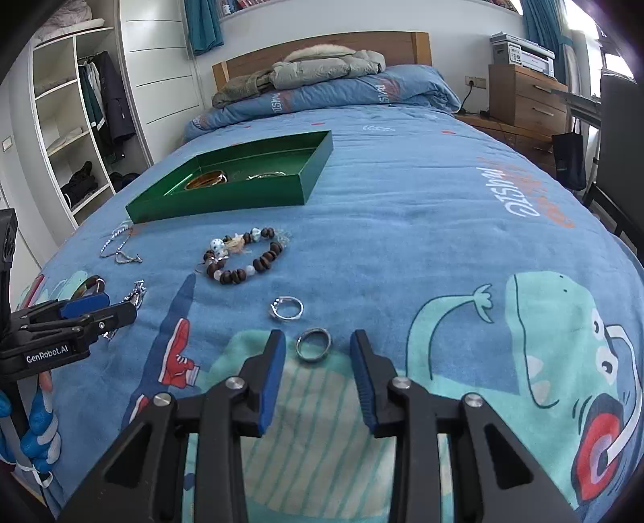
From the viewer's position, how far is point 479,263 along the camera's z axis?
150mm

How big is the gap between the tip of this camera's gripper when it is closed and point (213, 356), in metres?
0.07

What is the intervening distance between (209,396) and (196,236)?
20.6 cm

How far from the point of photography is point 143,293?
185 millimetres

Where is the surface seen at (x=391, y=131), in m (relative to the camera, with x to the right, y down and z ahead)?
(0.172, -0.328, 0.499)

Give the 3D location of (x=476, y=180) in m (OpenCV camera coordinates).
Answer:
(0.202, -0.116, 0.255)

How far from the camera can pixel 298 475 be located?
0.08 metres

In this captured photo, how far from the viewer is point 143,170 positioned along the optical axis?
51.09 inches

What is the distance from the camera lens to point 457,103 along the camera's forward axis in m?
0.92

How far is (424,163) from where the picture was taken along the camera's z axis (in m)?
0.31

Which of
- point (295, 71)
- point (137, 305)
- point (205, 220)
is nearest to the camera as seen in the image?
point (137, 305)

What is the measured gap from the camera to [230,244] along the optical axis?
0.657 ft

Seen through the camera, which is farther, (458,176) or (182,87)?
(182,87)

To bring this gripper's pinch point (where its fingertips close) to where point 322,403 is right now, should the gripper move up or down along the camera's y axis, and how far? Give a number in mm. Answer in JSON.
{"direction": "down", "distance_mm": 28}

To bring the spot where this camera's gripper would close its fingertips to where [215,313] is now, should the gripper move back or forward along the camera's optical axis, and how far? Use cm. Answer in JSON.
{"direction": "forward", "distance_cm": 2.9}

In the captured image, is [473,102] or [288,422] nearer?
[288,422]

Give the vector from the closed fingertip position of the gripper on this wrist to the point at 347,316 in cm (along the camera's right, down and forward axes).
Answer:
(1.6, -1.0, 1.3)

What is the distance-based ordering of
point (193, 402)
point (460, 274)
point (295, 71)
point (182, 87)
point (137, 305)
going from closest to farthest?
point (193, 402)
point (460, 274)
point (137, 305)
point (295, 71)
point (182, 87)

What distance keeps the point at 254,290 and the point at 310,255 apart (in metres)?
0.05

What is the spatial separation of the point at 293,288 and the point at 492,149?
50.8cm

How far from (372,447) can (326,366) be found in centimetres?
4.9

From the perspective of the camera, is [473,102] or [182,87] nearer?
[473,102]

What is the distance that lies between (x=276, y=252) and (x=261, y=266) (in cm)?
1.9

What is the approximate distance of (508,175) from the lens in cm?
26.4

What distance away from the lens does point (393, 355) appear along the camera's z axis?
0.12 m

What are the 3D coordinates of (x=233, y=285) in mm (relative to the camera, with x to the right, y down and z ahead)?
(-63, 11, 174)

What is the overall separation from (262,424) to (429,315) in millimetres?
107
